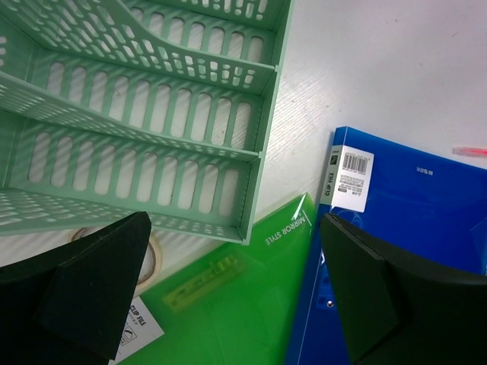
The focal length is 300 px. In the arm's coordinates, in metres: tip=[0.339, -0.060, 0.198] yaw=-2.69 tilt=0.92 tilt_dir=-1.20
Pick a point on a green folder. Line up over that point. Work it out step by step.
Green folder: at (224, 311)
Spot straight below the gripper: (222, 206)
Gap right in the picture ≈ 0.002 m
Gap up in the picture ≈ -0.122 m
Picture right, in the arm's axes = (cos(yaw), sin(yaw)) = (cos(-2.69), sin(-2.69)) = (-0.900, -0.436)
Picture up, in the arm's axes = (-sin(yaw), cos(yaw)) = (0.436, -0.900)
Move = gap right × picture right + gap up × picture up = 0.002 × (-0.900, -0.436) + (-0.122) × (0.436, -0.900) = (-0.055, 0.109) m
Target = tip + move = (0.339, -0.060) + (-0.055, 0.109) = (0.284, 0.049) m
Length of the move = √((-0.055)² + 0.109²) = 0.122 m
Lined up before moving (within 0.02 m)? 0.122 ≥ 0.02, so no
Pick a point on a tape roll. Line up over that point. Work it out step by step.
Tape roll: at (153, 260)
Spot straight below the gripper: (222, 206)
Gap right in the picture ≈ -0.078 m
Gap up in the picture ≈ -0.061 m
Picture right, in the arm's axes = (cos(yaw), sin(yaw)) = (cos(-2.69), sin(-2.69)) = (-0.900, -0.436)
Picture up, in the arm's axes = (-sin(yaw), cos(yaw)) = (0.436, -0.900)
Move = gap right × picture right + gap up × picture up = -0.078 × (-0.900, -0.436) + (-0.061) × (0.436, -0.900) = (0.044, 0.089) m
Target = tip + move = (0.339, -0.060) + (0.044, 0.089) = (0.383, 0.029) m
Length of the move = √(0.044² + 0.089²) = 0.099 m
Lined up before moving (within 0.02 m)? 0.099 ≥ 0.02, so no
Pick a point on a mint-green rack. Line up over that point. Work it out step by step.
Mint-green rack: at (127, 79)
Spot straight below the gripper: (222, 206)
Gap right in the picture ≈ -0.107 m
Gap up in the picture ≈ 0.143 m
Picture right, in the arm's axes = (cos(yaw), sin(yaw)) = (cos(-2.69), sin(-2.69)) = (-0.900, -0.436)
Picture up, in the arm's axes = (-sin(yaw), cos(yaw)) = (0.436, -0.900)
Move = gap right × picture right + gap up × picture up = -0.107 × (-0.900, -0.436) + 0.143 × (0.436, -0.900) = (0.159, -0.082) m
Target = tip + move = (0.339, -0.060) + (0.159, -0.082) = (0.498, -0.142) m
Length of the move = √(0.159² + (-0.082)²) = 0.179 m
Lined up before moving (within 0.02 m)? 0.179 ≥ 0.02, so no
